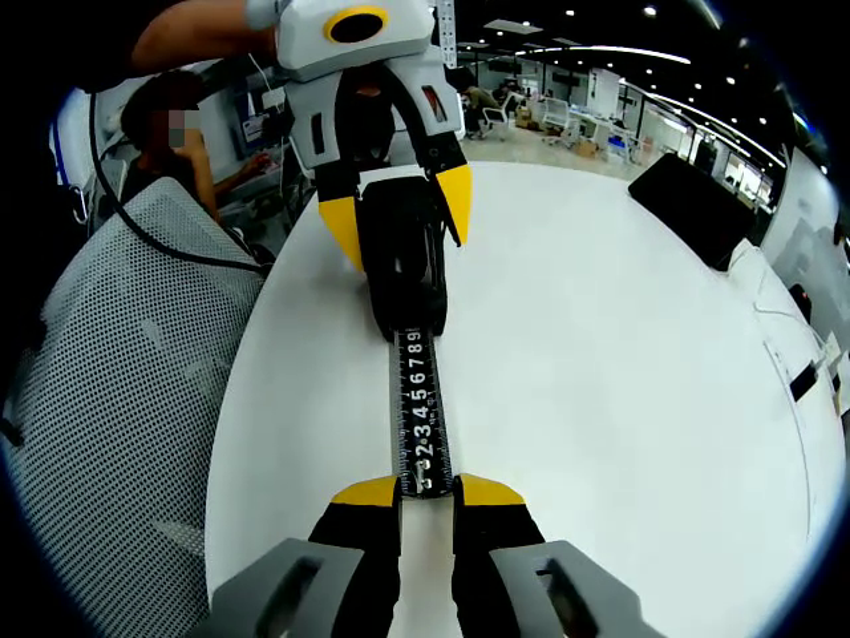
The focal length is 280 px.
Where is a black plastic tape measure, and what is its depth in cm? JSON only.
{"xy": [426, 475], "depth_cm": 11.5}
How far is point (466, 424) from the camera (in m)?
0.146
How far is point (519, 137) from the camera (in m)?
3.053
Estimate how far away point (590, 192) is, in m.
0.349
